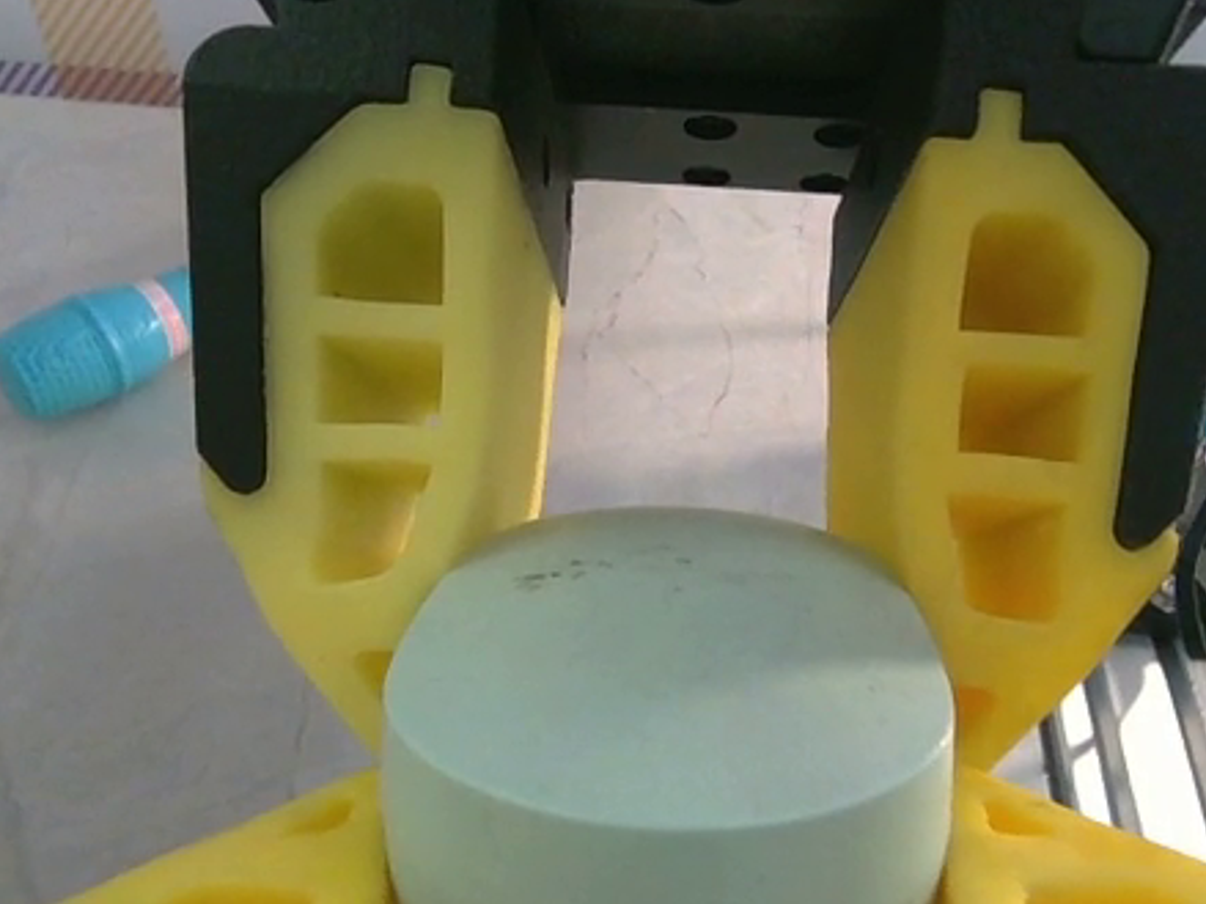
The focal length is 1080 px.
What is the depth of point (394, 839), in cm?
6.8
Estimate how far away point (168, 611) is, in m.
0.38
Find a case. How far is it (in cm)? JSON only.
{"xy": [666, 798], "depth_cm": 6.0}
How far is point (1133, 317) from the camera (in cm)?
8.7
